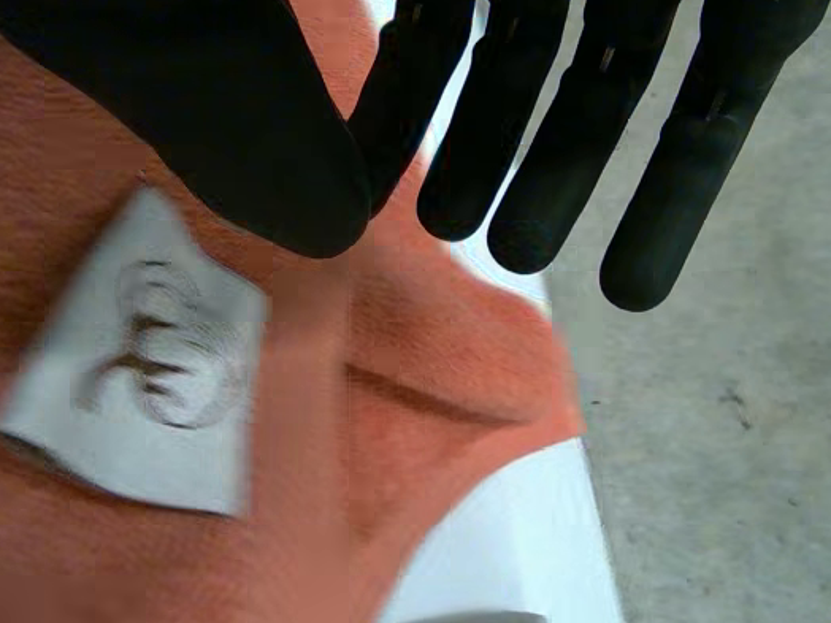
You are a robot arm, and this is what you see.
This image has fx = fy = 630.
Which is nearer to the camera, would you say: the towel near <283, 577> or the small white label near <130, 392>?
small white label
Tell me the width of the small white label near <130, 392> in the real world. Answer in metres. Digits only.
0.051
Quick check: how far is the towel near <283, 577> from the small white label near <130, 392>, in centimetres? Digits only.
5.9
